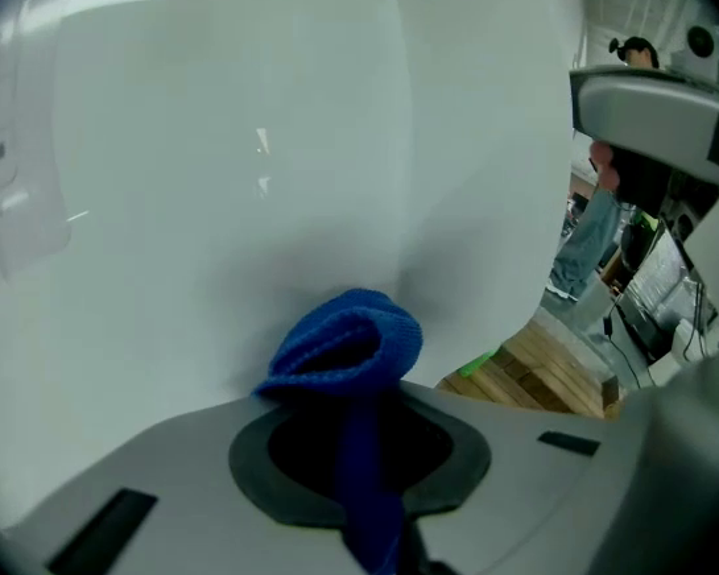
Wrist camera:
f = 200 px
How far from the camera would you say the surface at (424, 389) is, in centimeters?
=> 8.8 centimeters from the camera.
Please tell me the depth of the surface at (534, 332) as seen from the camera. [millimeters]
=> 779 millimeters.
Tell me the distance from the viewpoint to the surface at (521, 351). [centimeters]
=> Approximately 70.4 centimeters.
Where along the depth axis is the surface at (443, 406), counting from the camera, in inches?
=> About 2.7 inches from the camera.
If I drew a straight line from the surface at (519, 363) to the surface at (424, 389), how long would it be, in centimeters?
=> It's about 90.4 centimeters.
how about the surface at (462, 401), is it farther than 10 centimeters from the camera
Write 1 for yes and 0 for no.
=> 0
